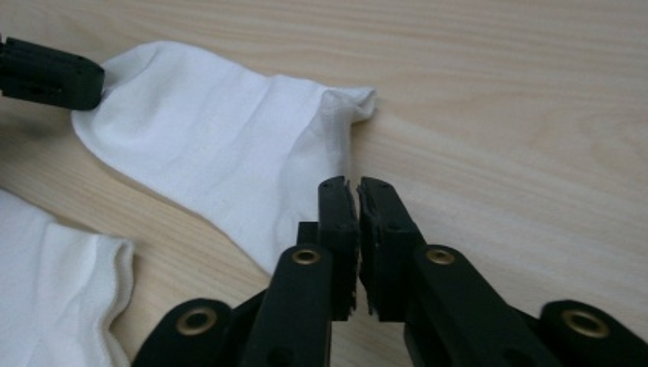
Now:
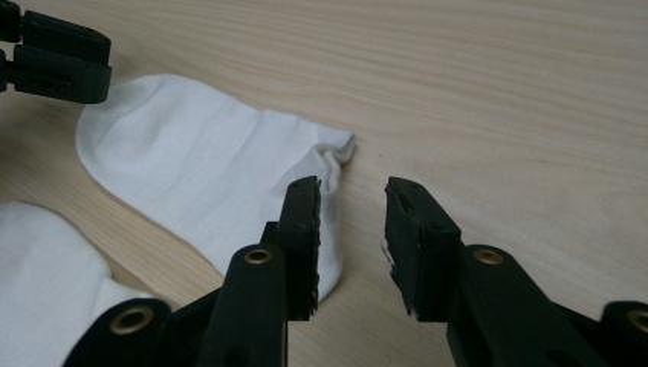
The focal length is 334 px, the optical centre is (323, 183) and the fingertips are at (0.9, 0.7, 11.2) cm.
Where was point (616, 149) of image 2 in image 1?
[590, 77]
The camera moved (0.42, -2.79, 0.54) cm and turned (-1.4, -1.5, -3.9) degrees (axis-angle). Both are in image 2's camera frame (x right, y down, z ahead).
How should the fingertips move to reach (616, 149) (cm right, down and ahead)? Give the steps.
Match in image 1: (590, 77)
Lens distortion: small
Without the rotation = (590, 77) rotated by (1.4, 1.5, 3.9) degrees = (614, 85)
Parallax in y = 85 - 149 = -64 px
Pixels from centre = 85 - 183 = -98 px
Depth = (focal length · move down - pixels from centre · move ahead) / parallax = (334 · (-2.79) - (-98) · 0.54) / (-64) = (-931.86 - (-52.92)) / (-64) = -878.94 / (-64) = 13.7 cm
Right of the camera ≈ 12.2 cm
Down from the camera ≈ -1.4 cm
From the fingertips = (right, down, depth) - fingertips = (12.2, -1.4, 13.7) - (0.9, 0.7, 11.2) = (11.3, -2.1, 2.5) cm
Between the fingers? no
